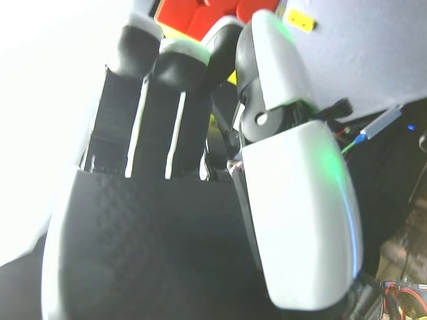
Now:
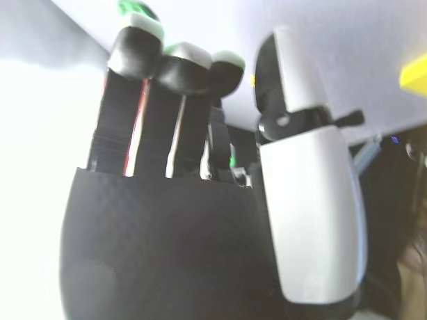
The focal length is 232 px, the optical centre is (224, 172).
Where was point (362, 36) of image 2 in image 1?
out of view
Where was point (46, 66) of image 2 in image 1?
out of view
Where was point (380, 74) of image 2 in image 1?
[425, 15]
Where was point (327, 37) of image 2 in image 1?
out of view
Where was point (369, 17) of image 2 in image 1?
out of view
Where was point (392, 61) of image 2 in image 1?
out of view
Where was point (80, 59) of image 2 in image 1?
out of view
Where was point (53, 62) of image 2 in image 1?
out of view
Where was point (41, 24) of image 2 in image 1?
out of view
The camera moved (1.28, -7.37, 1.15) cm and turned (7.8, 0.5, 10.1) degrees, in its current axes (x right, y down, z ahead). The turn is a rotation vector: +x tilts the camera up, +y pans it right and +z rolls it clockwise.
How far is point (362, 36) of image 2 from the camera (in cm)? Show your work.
In image 1: out of view, so can't triangulate
Depth ≈ 24.1 cm
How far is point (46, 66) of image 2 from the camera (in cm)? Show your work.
In image 1: out of view, so can't triangulate
Depth ≈ 38.9 cm
